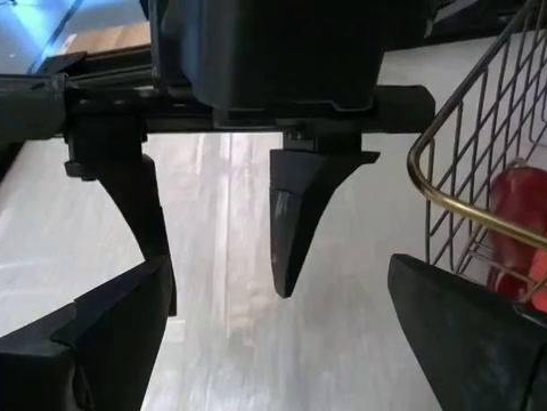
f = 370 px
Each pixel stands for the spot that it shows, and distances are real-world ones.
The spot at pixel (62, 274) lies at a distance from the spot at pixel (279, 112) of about 0.231 m.
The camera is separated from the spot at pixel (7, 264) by 0.289 m.
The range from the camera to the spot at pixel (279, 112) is 0.147 m.
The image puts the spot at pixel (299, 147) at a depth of 0.171 m.
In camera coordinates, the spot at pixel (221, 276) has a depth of 0.260 m.
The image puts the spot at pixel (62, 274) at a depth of 0.276 m.
